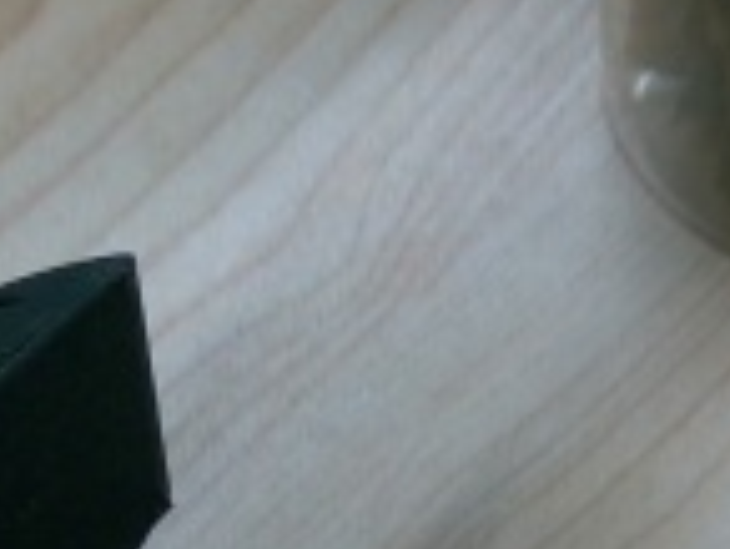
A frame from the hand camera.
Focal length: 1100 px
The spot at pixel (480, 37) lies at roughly 15.7cm from the camera.
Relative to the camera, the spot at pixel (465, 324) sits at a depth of 14.0cm.
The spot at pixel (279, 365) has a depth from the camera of 14.4cm.
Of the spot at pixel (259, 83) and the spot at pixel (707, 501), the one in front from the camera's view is the spot at pixel (707, 501).
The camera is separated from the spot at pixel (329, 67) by 16.0cm.
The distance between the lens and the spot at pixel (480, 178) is 14.8cm.
